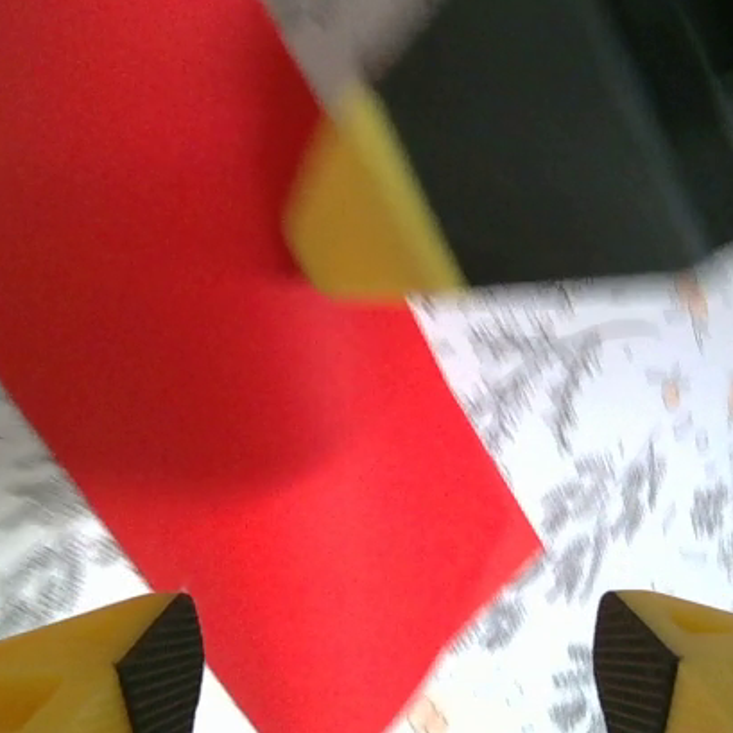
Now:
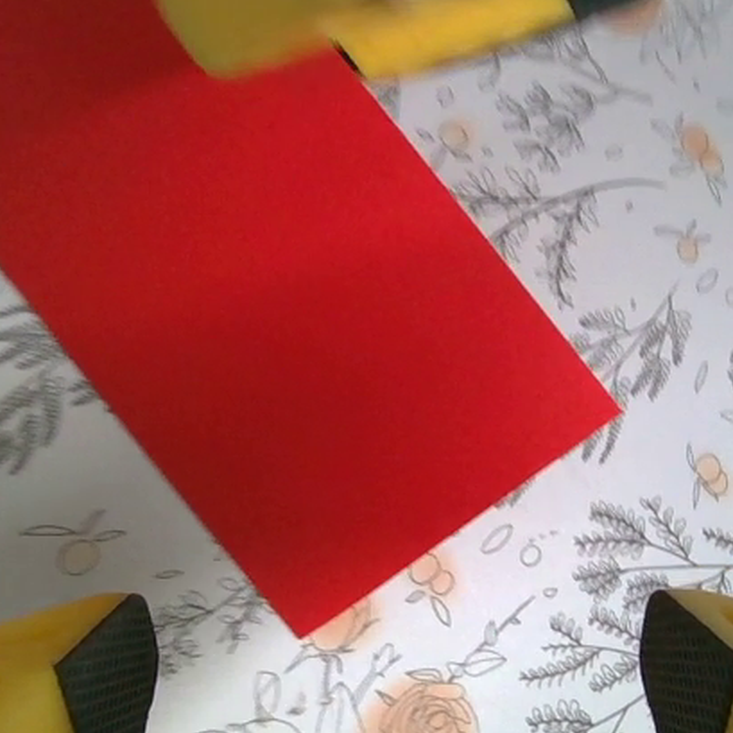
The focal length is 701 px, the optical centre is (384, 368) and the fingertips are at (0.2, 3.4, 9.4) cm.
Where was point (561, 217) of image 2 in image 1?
[571, 364]
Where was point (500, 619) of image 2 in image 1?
out of view
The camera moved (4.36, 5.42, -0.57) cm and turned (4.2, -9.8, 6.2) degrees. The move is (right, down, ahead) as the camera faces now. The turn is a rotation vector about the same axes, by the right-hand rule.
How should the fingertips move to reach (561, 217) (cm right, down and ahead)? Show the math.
Same point in image 1: (571, 364)
Lens distortion: small
With the camera's turn undone = (571, 364) rotated by (-4.2, 9.8, -6.2) degrees = (708, 389)
Disparity in y = 389 - 217 = 172 px
Pixels from centre = 389 - 368 = 21 px
Depth = (focal length * move down - pixels from centre * move ahead) / disparity = (701 * 5.42 - 21 * (-0.57)) / 172 = (3799.42 - (-11.97)) / 172 = 3811.39 / 172 = 22.2 cm
Right of the camera = (x - centre x) * depth / focal length = (561 - 384) * 22.2 / 701 = 5.6 cm
Down from the camera = (y - centre y) * depth / focal length = (217 - 368) * 22.2 / 701 = -4.8 cm
Offset = (right, down, depth) - fingertips = (5.6, -4.8, 22.2) - (0.2, 3.4, 9.4) = (5.4, -8.2, 12.8) cm
Is that point where the fingertips would close? no
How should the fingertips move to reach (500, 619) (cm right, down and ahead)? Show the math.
Same point in image 1: out of view, so can't triangulate
Depth by eye: about 19.2 cm
Right of the camera = (x - centre x) * depth / focal length = (500 - 384) * 19.2 / 701 = 3.2 cm
Down from the camera = (y - centre y) * depth / focal length = (619 - 368) * 19.2 / 701 = 6.9 cm
Offset = (right, down, depth) - fingertips = (3.2, 6.9, 19.2) - (0.2, 3.4, 9.4) = (3.0, 3.5, 9.8) cm
Is that point where the fingertips would close? no
